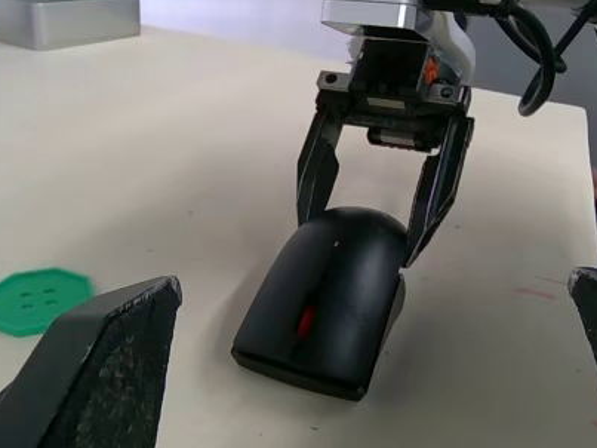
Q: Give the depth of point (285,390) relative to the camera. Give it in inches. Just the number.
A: 9.2
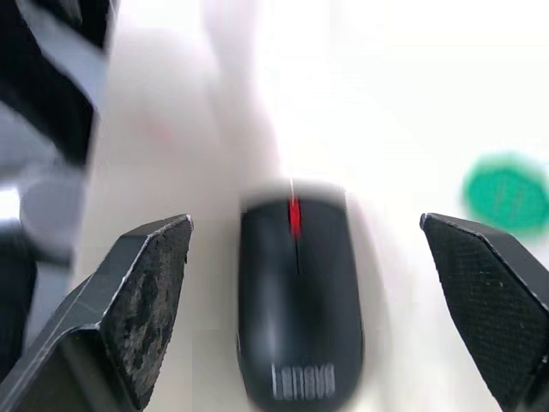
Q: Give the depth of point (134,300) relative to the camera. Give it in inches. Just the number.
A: 2.5
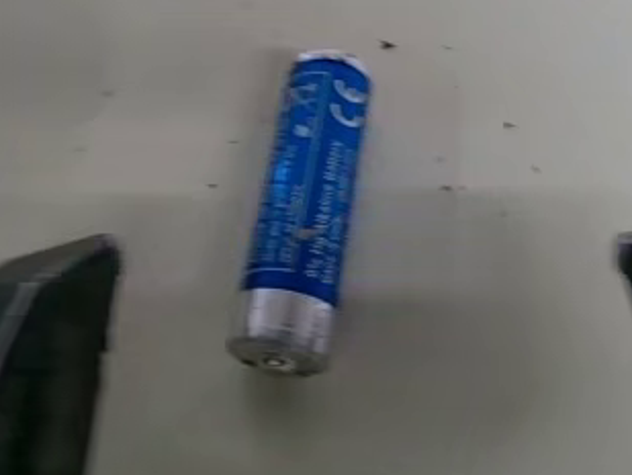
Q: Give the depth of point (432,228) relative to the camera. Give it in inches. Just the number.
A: 5.1
